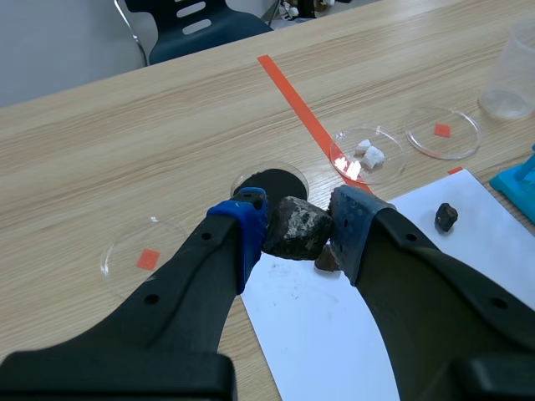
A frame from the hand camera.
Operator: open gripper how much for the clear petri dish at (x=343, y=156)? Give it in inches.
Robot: approx. 3.6 inches
